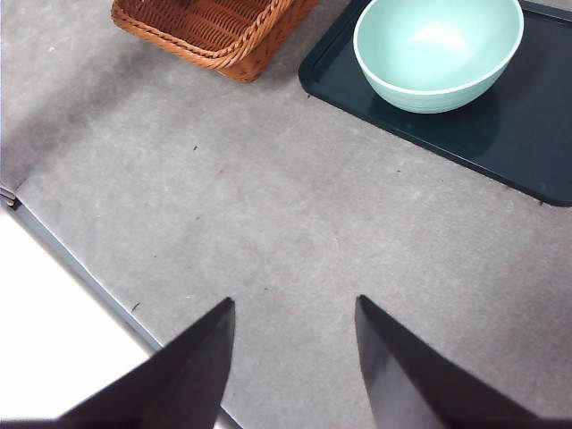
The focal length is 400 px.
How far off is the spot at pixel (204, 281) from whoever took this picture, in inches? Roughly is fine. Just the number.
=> 13
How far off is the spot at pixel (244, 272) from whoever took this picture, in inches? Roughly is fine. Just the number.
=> 13
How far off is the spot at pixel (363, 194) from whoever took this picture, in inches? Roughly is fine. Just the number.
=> 13
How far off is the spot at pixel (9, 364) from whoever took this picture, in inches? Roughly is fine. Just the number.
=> 14
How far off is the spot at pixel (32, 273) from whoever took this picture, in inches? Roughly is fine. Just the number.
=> 15
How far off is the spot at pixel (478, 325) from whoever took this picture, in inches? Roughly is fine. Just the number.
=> 11
